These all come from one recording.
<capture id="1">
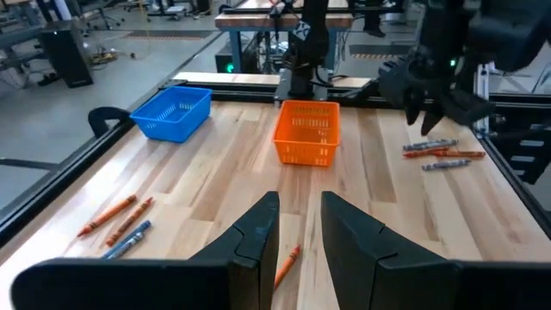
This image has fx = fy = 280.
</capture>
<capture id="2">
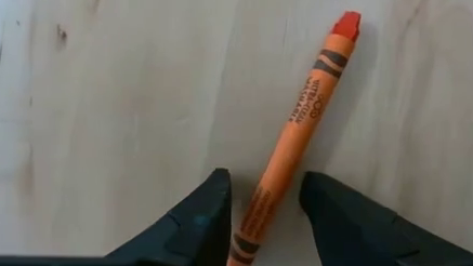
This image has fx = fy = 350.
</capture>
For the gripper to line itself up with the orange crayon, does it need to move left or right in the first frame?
left
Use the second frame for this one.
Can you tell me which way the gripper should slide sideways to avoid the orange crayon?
left
